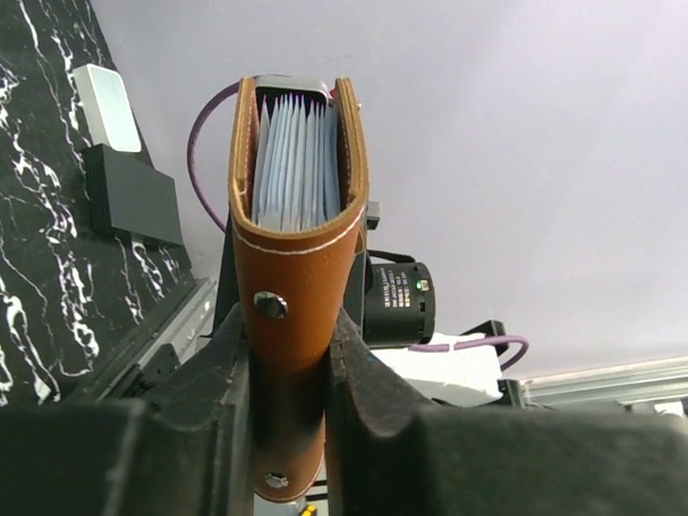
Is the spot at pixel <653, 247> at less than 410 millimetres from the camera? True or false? False.
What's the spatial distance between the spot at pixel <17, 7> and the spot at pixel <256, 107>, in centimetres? Approx. 52.6 centimetres.
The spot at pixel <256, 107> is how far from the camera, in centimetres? Approx. 12.2 centimetres.
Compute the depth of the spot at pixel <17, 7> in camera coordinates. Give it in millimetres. Approx. 476 millimetres.
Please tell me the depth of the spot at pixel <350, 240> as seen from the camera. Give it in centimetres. Approx. 8.9 centimetres.
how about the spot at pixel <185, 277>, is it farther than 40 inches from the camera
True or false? False.
